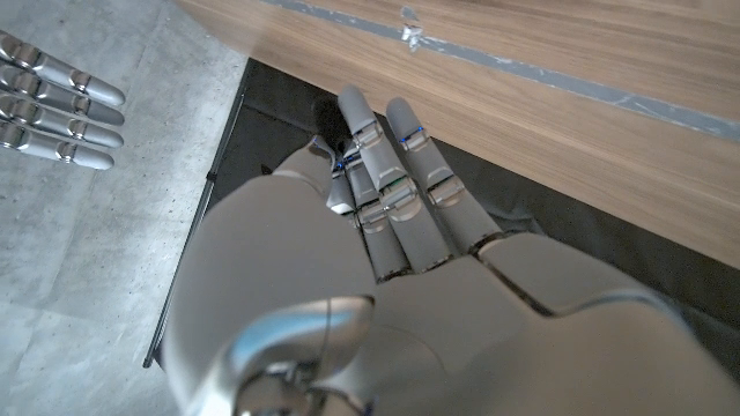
From the viewpoint of this photo, the spot at pixel (119, 373) is eight hundred ninety-five millimetres away.
The spot at pixel (138, 19) sits five hundred fifty-six millimetres from the camera.
Relative to the camera, the spot at pixel (267, 91) sits at a depth of six hundred ninety-six millimetres.
The 3D distance between the spot at pixel (105, 324) and the spot at pixel (106, 220) comes to three hundred thirty-three millimetres.
The spot at pixel (345, 27) appears at a camera distance of three hundred nine millimetres.
The spot at pixel (155, 266) appears at a camera distance of eight hundred thirty-two millimetres.
